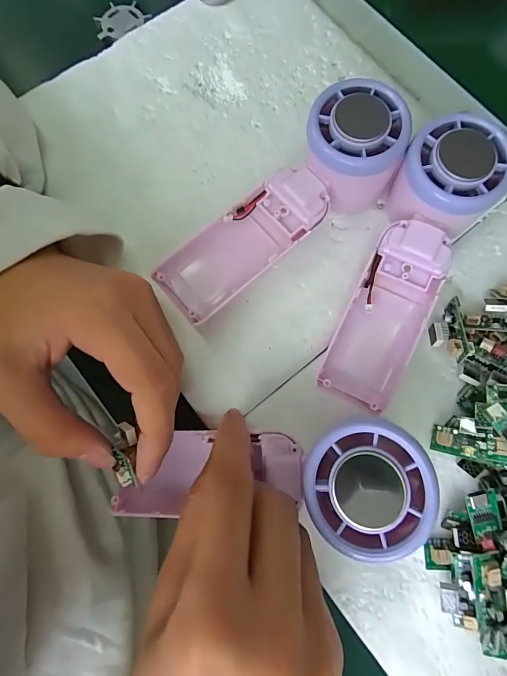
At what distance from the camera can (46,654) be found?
28.5 cm

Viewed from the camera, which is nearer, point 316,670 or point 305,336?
point 316,670

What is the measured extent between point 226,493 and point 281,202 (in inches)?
6.12

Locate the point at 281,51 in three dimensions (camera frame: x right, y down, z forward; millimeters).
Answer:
(22, -213, 257)

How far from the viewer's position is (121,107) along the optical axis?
0.258 metres

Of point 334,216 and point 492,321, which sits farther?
point 334,216

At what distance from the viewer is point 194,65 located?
0.260m

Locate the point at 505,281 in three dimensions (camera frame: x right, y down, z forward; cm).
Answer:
(16.1, -3.8, 22.3)

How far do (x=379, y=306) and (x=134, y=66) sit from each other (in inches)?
9.60

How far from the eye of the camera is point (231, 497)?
0.153 metres

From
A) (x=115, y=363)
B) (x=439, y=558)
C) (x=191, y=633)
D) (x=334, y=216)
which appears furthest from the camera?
(x=334, y=216)

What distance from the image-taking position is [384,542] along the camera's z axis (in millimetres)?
157

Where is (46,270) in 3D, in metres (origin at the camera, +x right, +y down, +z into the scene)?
(-0.095, -0.034, 0.183)

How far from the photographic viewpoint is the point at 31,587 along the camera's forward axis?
10.88 inches

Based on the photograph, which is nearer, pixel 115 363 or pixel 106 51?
pixel 115 363

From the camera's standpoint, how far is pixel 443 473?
0.212 metres

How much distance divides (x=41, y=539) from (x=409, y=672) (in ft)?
0.788

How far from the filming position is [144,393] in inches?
6.61

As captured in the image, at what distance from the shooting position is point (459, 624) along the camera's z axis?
0.656 ft

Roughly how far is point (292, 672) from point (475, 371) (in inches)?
6.72

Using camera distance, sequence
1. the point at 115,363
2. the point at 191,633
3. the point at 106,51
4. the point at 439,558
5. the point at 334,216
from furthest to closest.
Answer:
the point at 106,51
the point at 334,216
the point at 439,558
the point at 115,363
the point at 191,633

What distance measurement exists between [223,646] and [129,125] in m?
0.284

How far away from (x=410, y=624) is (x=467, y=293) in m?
0.186
